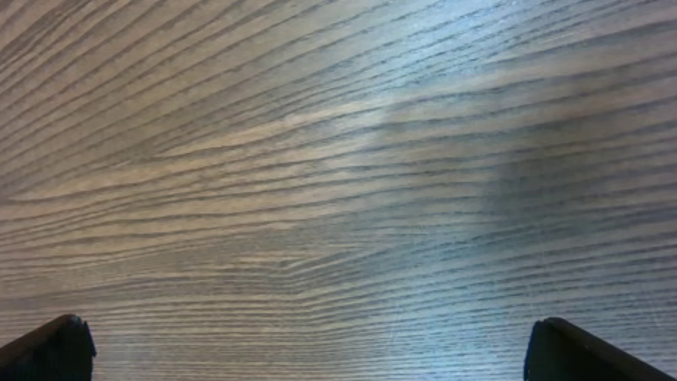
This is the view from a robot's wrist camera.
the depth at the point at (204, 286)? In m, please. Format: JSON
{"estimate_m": 0.276}
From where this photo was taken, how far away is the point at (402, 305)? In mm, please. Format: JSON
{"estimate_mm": 239}
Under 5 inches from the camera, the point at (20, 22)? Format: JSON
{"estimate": false}
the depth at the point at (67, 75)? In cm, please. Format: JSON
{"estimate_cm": 26.6}
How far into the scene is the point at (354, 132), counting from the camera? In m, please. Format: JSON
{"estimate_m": 0.221}
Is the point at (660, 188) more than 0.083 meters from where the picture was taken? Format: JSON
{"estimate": true}
